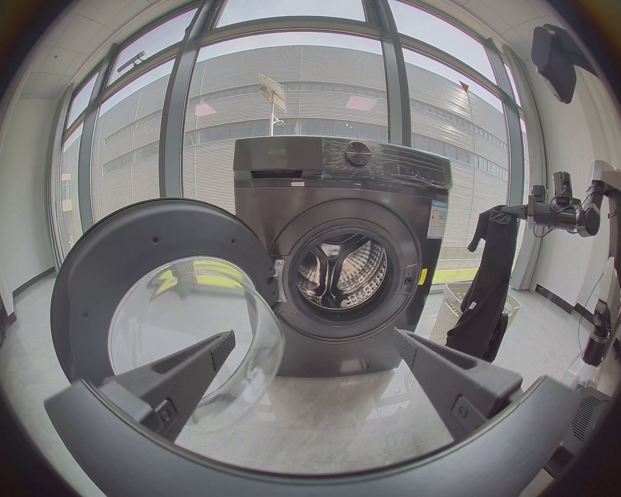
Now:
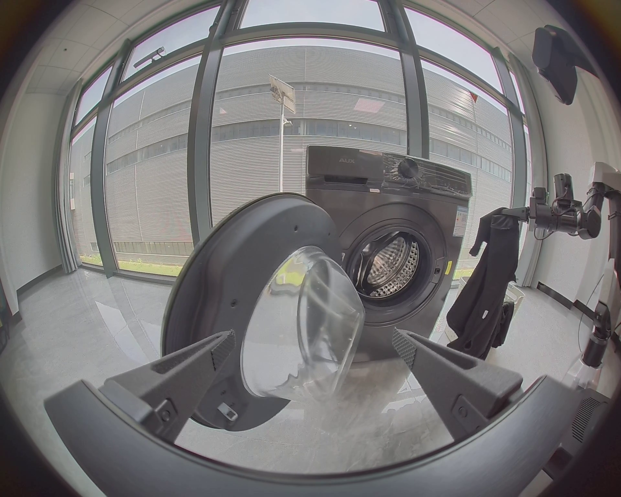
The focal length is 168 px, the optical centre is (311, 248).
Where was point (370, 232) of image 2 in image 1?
[315, 233]
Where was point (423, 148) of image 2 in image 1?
[404, 142]
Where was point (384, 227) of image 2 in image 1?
[333, 228]
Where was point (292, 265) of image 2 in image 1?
[159, 280]
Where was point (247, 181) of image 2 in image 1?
[218, 182]
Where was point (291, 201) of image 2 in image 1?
[158, 208]
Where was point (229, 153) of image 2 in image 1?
[201, 155]
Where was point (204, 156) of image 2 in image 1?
[177, 159]
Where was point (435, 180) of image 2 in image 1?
[398, 167]
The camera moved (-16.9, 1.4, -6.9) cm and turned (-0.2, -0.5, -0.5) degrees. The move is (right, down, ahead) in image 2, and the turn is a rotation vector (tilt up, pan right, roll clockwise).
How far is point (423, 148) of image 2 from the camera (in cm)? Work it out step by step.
In image 1: (404, 142)
Lens distortion: too large to triangulate
Depth by eye ~ 86.3 cm
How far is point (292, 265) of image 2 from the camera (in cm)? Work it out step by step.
In image 1: (159, 280)
Lens distortion: too large to triangulate
Depth by eye ~ 24.2 cm
